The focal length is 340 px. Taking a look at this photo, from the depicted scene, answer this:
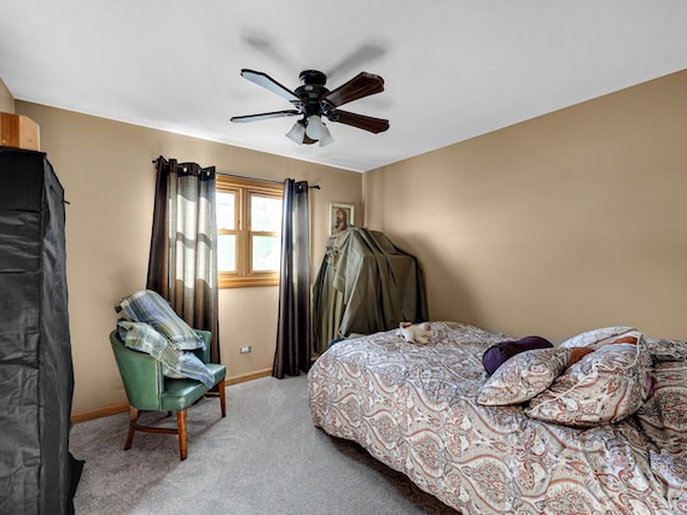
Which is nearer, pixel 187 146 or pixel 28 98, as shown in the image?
pixel 28 98

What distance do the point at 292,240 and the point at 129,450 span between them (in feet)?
7.60

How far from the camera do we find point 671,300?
2.24m

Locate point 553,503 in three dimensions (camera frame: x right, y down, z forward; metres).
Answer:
(0.82, 0.96, 1.35)

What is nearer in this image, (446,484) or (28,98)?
(446,484)

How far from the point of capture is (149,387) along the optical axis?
2288 mm

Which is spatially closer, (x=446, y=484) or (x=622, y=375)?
(x=622, y=375)

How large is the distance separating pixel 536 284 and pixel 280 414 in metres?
2.44

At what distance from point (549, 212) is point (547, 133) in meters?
0.66

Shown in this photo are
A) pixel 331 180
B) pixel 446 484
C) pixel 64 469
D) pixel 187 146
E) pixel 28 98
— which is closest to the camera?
pixel 64 469

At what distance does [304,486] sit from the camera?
2.04 meters

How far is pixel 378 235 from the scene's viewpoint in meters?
3.89

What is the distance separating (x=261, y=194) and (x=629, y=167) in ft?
10.5

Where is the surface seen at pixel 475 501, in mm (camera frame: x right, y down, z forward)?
(604, 1119, 1582)

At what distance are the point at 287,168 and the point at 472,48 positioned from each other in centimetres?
242

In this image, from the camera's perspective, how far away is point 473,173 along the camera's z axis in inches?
133

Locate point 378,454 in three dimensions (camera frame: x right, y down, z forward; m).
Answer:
(0.21, 1.19, 2.09)

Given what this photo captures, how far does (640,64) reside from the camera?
2134 mm

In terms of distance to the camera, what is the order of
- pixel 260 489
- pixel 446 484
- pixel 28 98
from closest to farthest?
pixel 446 484, pixel 260 489, pixel 28 98

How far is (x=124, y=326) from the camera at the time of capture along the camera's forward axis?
2344 millimetres

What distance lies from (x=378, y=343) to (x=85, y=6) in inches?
103

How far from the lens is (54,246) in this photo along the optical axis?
1256mm

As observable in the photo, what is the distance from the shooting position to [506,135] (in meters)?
3.11
